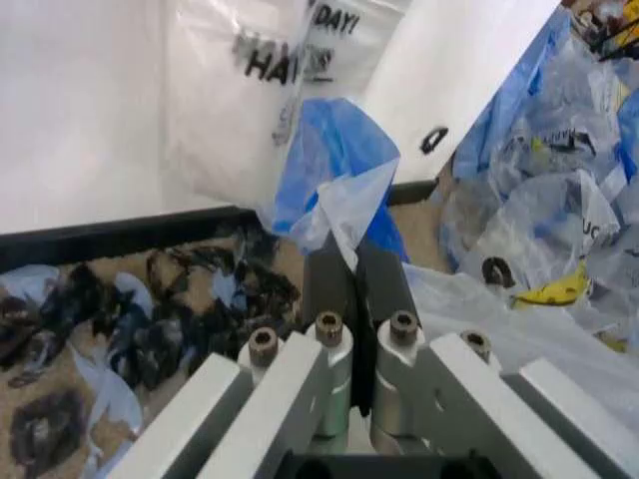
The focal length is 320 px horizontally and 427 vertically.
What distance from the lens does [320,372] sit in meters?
0.079

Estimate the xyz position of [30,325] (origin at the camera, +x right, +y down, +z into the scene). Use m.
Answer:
(-0.325, 0.071, 0.360)

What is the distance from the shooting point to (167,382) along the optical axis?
0.391 metres

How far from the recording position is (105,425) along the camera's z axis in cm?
35.2

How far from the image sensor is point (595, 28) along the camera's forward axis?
11.775ft

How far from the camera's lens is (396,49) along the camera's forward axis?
1.425 ft

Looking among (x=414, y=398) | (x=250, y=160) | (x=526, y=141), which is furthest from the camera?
(x=526, y=141)

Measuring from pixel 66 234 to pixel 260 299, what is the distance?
0.250 meters

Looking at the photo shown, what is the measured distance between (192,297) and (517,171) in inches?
29.45

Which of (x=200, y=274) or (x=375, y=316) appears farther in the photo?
(x=200, y=274)

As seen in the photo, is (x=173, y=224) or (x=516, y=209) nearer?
(x=173, y=224)

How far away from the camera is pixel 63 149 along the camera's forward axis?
1.042 ft

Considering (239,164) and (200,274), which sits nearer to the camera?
(239,164)

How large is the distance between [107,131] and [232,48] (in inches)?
7.07

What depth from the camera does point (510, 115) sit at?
0.857 m

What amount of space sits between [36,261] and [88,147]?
14.4cm

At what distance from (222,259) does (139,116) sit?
20.5 cm

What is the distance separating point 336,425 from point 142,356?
37.0cm

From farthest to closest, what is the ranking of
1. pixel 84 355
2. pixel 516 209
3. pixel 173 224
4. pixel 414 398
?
pixel 516 209
pixel 173 224
pixel 84 355
pixel 414 398

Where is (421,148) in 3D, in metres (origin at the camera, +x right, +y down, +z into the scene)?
(0.205, -0.140, 0.646)

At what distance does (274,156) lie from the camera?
0.268 m

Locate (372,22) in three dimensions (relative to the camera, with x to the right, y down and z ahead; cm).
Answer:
(6.0, -18.4, 36.0)

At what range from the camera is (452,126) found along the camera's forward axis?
646 millimetres
